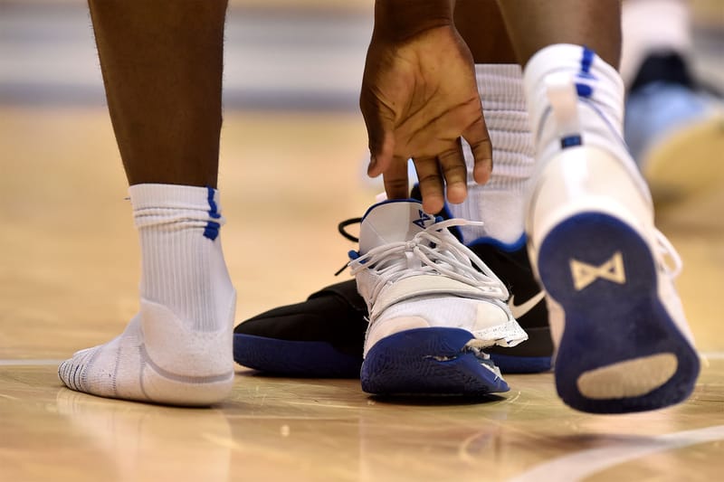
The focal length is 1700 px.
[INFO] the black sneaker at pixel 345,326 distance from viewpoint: 6.0 ft
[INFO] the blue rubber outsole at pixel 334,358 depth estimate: 5.9 ft
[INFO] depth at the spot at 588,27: 4.6 ft
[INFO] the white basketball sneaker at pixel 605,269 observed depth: 4.3 ft
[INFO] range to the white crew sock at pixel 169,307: 5.0 ft
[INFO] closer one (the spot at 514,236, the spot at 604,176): The spot at 604,176
